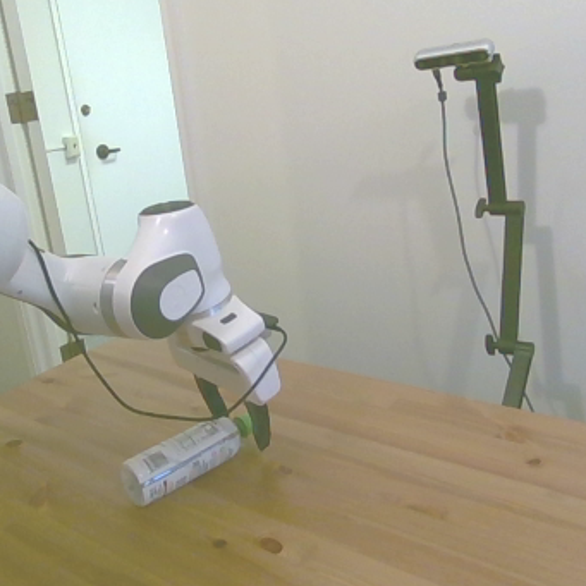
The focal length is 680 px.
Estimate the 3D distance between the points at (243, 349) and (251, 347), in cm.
1.1
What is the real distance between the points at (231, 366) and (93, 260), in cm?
21.3
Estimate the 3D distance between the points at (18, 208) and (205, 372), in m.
0.40
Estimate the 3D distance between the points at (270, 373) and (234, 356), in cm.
5.1
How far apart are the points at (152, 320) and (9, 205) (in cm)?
21.3
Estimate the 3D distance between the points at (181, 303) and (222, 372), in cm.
15.1
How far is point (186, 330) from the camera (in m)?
0.83
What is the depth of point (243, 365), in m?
0.80
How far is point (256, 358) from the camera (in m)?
0.81
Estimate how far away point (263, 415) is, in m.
0.88
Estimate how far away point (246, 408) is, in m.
0.87
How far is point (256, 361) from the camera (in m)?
0.81
